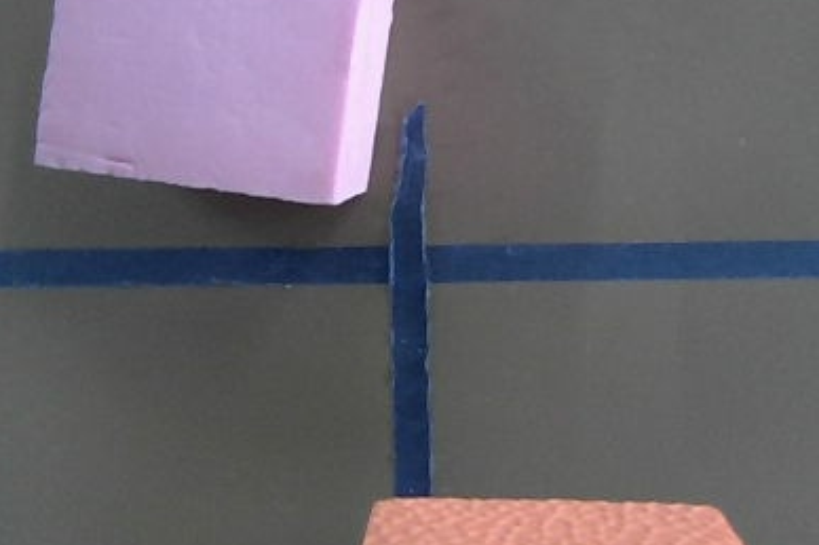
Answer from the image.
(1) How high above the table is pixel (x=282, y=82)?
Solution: It's 2.3 inches up.
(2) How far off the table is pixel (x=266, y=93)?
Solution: Its height is 2.3 inches.
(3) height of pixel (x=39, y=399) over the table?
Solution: It's 0.0 inches up.
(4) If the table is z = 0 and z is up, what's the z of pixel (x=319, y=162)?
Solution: Its height is 2.3 inches.
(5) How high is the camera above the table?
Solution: The camera is at 10.1 inches.
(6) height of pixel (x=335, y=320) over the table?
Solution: It's 0.0 inches up.
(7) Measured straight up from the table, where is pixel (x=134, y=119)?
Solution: It's 2.2 inches up.
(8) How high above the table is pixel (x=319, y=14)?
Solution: Its height is 2.3 inches.
